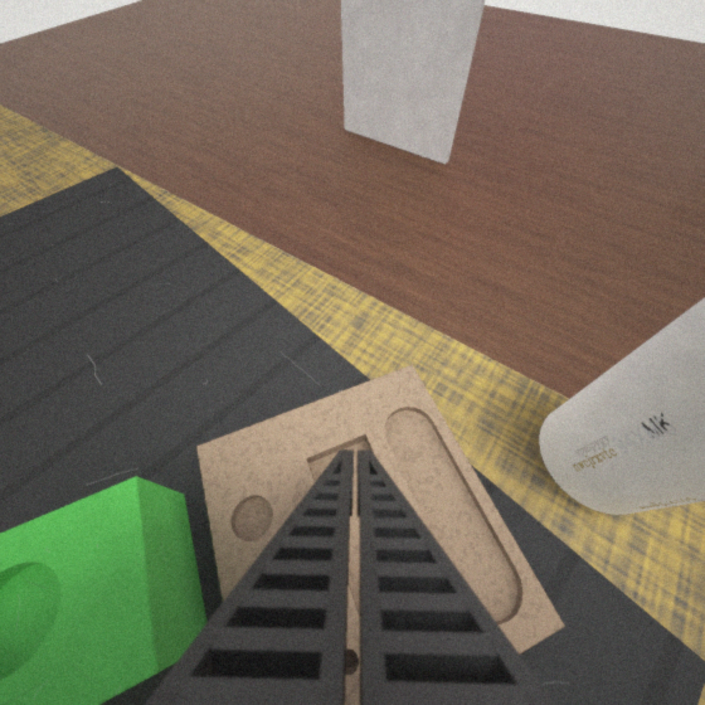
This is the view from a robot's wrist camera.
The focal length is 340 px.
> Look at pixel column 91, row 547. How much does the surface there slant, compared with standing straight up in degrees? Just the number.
90
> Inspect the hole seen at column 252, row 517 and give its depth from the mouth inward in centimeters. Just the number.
0.6
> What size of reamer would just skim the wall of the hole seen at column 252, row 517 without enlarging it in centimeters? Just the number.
1.8
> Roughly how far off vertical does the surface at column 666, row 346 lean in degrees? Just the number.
0
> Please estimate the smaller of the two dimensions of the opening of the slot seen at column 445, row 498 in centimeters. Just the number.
2.5
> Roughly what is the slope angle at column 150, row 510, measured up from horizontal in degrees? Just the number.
90
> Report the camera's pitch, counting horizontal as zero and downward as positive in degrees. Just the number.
58
